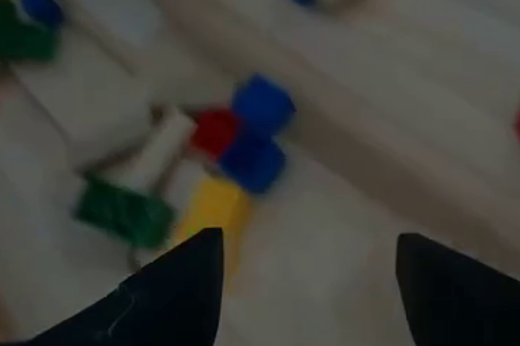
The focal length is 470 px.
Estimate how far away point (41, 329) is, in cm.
33.6
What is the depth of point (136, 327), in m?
0.06
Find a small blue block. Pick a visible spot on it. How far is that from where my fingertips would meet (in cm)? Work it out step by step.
Where the fingertips would meet: at (317, 246), depth ≈ 10.9 cm
Small blue block: at (254, 159), depth ≈ 29.9 cm
Ahead = object depth - fingertip depth = 29.9 - 10.9 = 19.0 cm
Right of the fingertips ≈ -2.2 cm
Down from the fingertips ≈ -2.3 cm
Total distance = sqrt(ahead^2 + right^2 + down^2) = sqrt(19.0^2 + (-2.2)^2 + (-2.3)^2) = 19.3 cm
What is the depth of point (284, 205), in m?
0.31
